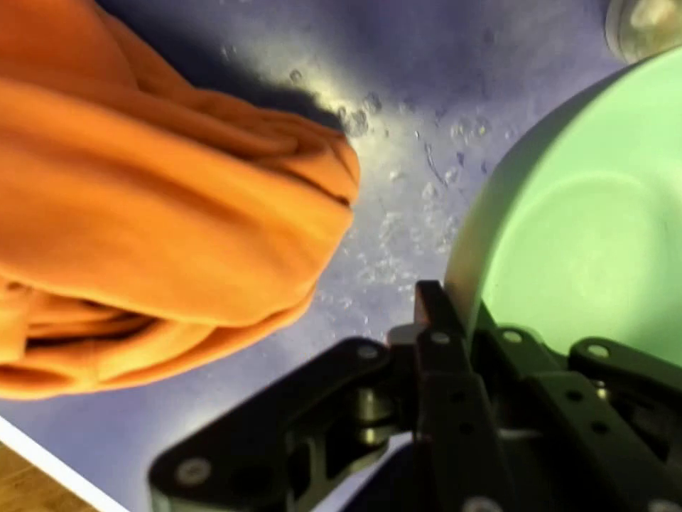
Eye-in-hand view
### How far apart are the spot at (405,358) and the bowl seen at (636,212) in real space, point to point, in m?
I get 0.126 m.

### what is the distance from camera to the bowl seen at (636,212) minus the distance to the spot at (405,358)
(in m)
About 0.070 m further away.

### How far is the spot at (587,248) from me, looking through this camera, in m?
I'd estimate 0.196 m.

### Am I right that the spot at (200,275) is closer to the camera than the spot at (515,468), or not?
no

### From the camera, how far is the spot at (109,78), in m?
I'd estimate 0.239 m.

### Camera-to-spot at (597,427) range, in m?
I'd say 0.088 m.

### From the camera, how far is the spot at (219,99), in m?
Depth: 0.289 m.

